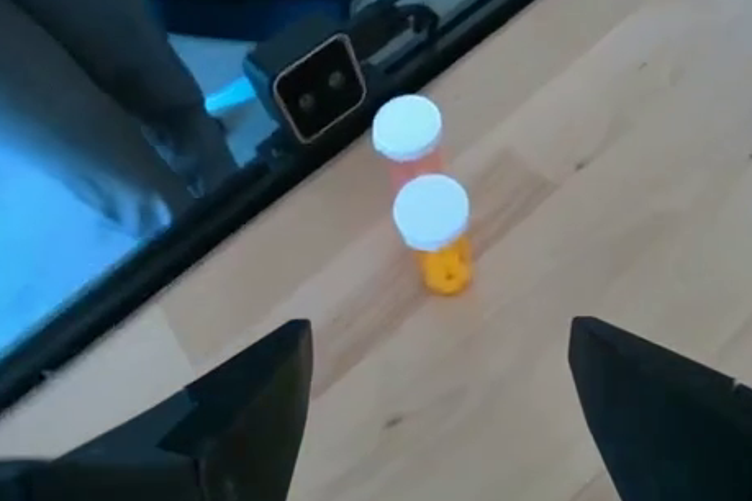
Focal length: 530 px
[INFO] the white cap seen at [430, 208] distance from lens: 18.6 centimetres.
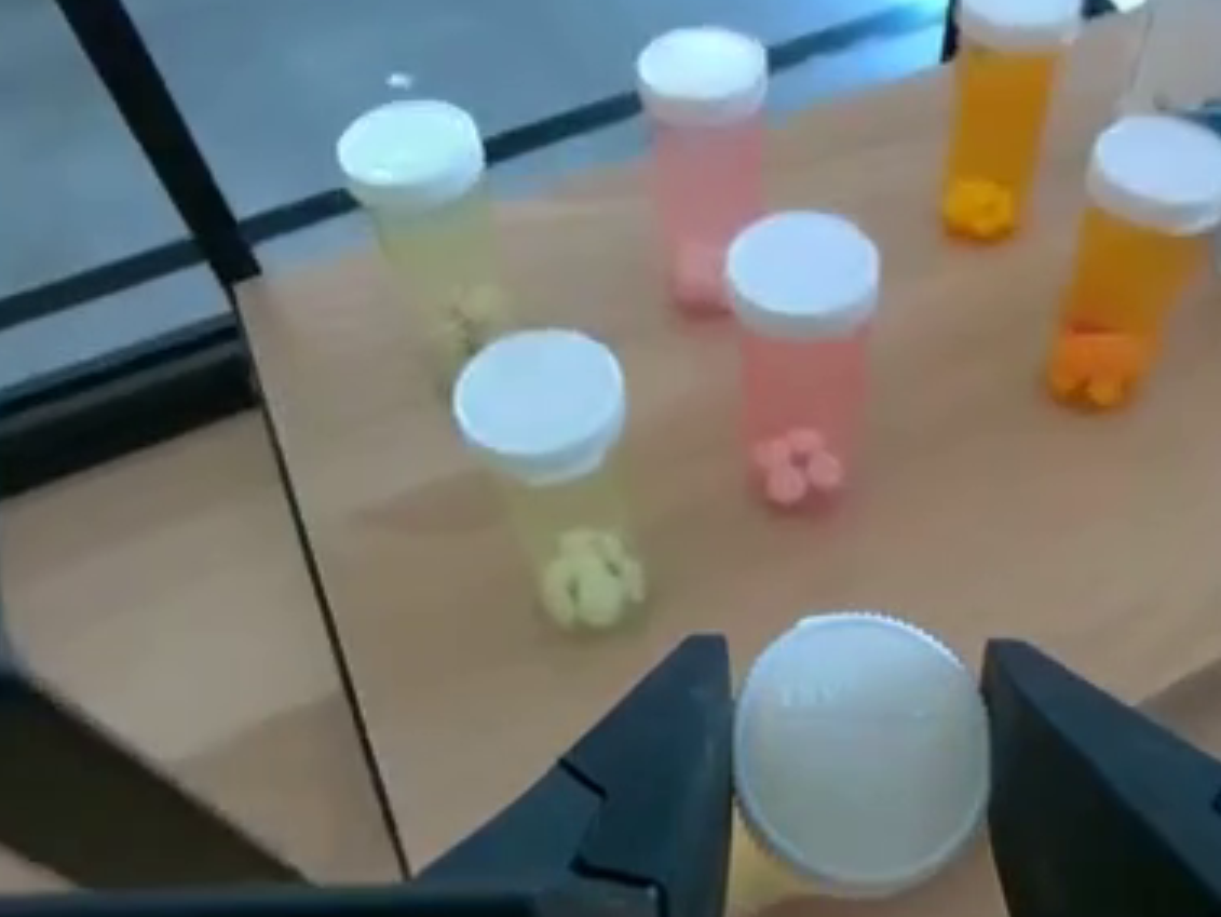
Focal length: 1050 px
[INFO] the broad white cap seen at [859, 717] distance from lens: 10.6 centimetres.
